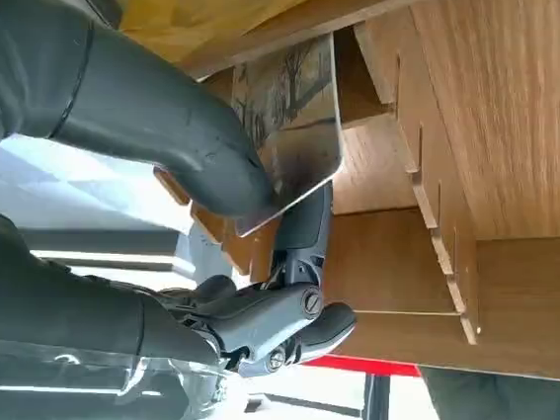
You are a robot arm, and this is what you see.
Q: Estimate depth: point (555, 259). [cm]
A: 19.6
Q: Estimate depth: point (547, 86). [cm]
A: 14.8
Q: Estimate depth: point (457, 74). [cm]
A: 15.4
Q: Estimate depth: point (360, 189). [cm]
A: 21.2
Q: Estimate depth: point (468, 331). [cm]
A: 19.4
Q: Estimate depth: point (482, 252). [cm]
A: 21.3
